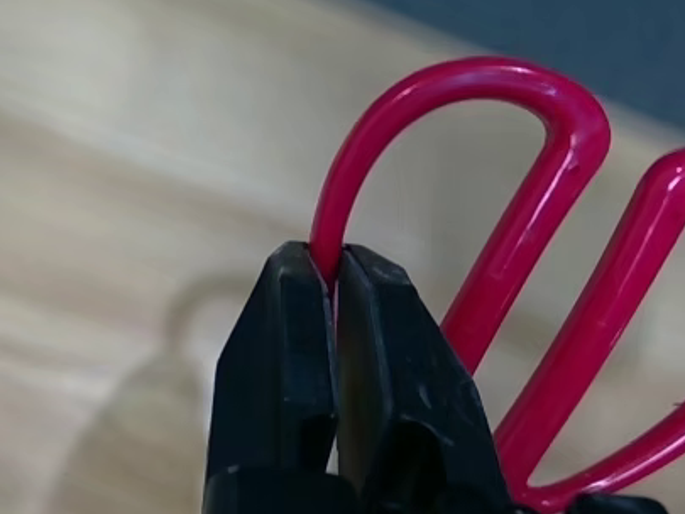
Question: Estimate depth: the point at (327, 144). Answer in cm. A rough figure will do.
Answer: 24cm

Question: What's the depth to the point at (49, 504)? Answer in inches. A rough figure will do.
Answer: 7in

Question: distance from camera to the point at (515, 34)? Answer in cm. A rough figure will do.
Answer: 26cm

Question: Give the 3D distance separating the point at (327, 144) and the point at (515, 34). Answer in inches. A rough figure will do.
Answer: 3in

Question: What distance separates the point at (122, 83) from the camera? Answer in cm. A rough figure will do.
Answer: 22cm

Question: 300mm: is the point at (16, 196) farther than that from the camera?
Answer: no

